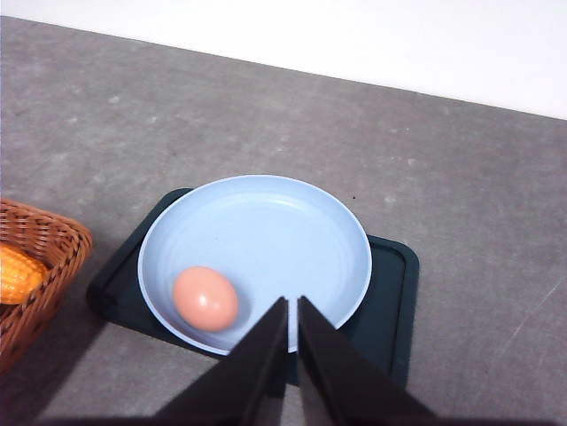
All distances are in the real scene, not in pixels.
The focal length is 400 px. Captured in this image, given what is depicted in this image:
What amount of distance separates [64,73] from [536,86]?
2.357ft

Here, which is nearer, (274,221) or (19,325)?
(19,325)

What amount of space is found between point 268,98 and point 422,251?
13.44 inches

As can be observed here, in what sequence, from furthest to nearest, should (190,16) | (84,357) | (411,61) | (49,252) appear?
(190,16), (411,61), (49,252), (84,357)

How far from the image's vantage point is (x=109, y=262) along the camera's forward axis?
1.179 ft

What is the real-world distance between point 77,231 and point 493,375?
34.2cm

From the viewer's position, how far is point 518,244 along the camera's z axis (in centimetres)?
41.8

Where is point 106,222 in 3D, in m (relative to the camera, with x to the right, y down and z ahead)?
(-0.186, 0.010, 0.407)

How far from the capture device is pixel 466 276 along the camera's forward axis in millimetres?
384

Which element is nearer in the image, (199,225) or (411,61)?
(199,225)

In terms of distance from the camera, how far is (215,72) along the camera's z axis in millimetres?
667

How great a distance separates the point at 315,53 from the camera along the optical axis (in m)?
0.66

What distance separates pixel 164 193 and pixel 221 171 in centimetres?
7.2

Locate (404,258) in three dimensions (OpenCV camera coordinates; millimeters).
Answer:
(109, 45, 384)

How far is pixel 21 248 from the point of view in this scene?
0.34 meters

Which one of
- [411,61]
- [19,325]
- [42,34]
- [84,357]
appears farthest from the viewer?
[42,34]

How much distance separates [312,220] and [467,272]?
6.17 inches

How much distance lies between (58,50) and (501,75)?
28.46 inches

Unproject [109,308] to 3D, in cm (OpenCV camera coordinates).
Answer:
(-14.8, 7.9, 32.9)

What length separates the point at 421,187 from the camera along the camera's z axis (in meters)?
0.48

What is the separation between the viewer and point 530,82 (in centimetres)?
59.1

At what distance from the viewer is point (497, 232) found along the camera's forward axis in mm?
428

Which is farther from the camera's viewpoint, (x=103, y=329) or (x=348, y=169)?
(x=348, y=169)
